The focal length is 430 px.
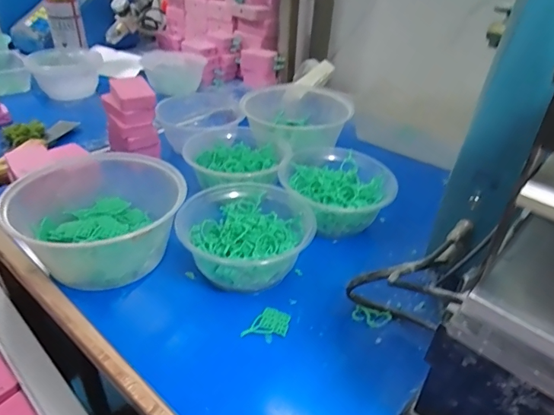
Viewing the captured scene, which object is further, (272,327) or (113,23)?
(113,23)

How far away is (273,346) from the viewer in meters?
0.372

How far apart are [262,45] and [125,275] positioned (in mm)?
682

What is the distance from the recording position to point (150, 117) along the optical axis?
0.577 meters

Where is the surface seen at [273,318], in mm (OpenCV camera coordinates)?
(-3, 101, 392)

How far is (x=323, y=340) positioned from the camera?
0.380m

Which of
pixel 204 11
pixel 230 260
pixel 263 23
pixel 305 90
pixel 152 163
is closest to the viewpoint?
pixel 230 260

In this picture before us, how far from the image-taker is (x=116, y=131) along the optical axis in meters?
0.568

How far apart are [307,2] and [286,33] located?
0.247 feet

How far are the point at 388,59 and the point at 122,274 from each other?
682mm

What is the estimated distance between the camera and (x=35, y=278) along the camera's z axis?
0.428 metres

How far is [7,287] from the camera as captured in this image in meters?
0.595

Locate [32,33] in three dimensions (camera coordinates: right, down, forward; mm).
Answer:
(-560, -400, 978)

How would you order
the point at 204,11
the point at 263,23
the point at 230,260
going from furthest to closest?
1. the point at 204,11
2. the point at 263,23
3. the point at 230,260

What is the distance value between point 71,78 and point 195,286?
23.40 inches

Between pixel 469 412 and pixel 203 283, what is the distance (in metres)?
0.257

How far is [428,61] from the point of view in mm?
833

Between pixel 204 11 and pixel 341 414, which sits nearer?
pixel 341 414

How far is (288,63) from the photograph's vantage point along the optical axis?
90.7 centimetres

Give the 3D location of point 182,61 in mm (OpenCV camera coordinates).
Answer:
(-209, -323, 942)

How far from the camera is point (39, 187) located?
44.9cm

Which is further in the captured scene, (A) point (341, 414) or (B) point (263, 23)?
(B) point (263, 23)

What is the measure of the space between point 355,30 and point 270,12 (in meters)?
0.183
